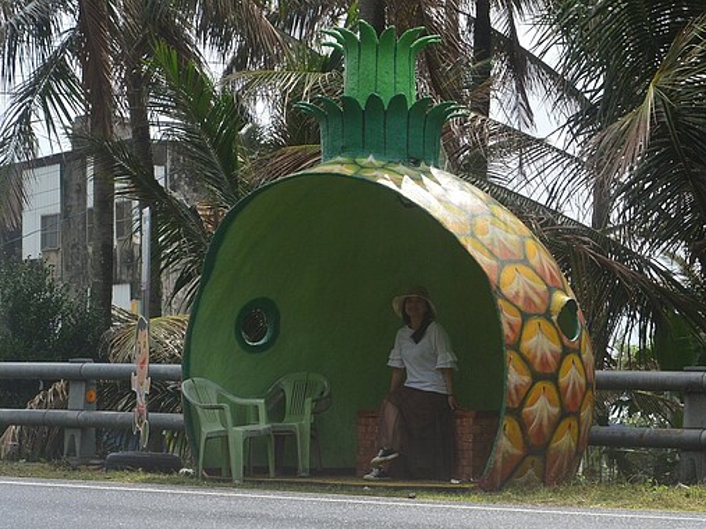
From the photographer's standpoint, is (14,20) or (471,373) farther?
(14,20)

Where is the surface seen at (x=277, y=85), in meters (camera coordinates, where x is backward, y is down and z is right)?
(-17.97, -2.08, -0.87)

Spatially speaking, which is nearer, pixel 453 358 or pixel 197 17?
pixel 453 358

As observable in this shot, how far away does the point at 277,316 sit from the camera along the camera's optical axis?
13216mm

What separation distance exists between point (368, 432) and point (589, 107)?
5200mm

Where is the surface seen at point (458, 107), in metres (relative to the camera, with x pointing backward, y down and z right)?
(-11.87, -1.20, 0.81)

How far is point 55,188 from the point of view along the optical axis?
4359 centimetres

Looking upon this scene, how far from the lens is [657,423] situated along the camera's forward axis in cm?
1886

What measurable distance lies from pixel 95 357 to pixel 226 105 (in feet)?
13.8

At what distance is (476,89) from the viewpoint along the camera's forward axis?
60.6ft

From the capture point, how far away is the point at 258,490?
1056cm

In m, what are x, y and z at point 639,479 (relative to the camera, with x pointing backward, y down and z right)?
(-12.59, 1.75, 2.33)

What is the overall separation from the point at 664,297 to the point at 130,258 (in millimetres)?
24007

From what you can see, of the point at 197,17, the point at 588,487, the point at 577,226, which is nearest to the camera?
the point at 588,487

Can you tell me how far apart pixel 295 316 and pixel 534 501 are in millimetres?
3986

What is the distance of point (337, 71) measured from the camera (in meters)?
18.5

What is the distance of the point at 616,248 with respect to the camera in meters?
15.6

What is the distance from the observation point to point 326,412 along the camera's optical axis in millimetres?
13271

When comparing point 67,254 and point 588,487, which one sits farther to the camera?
point 67,254

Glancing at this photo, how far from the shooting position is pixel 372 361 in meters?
13.6

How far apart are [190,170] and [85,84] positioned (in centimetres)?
224

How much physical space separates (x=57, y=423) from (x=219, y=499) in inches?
149

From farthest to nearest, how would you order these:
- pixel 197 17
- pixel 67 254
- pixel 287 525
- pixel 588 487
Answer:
pixel 67 254
pixel 197 17
pixel 588 487
pixel 287 525
